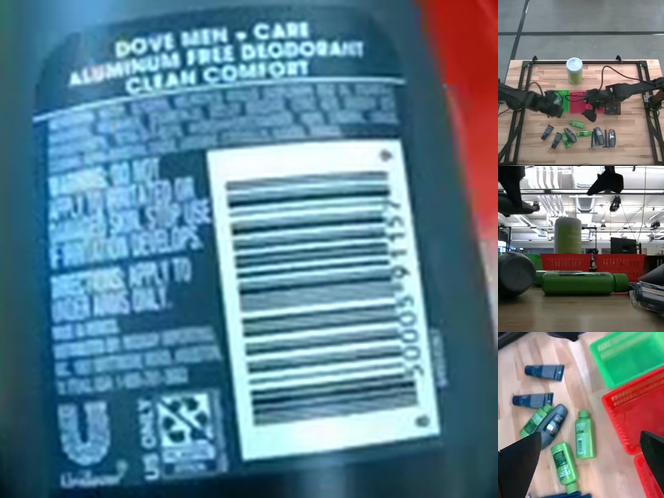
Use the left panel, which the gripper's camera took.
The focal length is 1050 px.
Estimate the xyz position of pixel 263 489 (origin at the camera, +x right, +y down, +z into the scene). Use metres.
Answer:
(0.001, 0.017, 0.074)

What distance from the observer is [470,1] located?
299 mm

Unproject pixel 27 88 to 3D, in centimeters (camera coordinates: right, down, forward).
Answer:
(-1.8, -1.3, 8.2)

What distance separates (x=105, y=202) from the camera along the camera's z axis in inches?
3.03

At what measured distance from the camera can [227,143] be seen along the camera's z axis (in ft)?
0.253

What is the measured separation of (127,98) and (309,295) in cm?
2.0

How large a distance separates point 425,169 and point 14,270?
0.108 ft

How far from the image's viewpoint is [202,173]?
0.076m

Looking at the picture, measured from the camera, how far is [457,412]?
0.081m

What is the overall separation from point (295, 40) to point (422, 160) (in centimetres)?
1.4

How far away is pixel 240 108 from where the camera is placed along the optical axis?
0.078 metres

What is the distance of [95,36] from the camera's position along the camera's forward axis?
8.0 centimetres

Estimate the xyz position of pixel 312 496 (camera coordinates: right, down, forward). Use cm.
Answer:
(0.4, 1.8, 7.5)

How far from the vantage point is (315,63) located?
0.080 meters

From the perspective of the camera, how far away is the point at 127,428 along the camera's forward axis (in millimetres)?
75
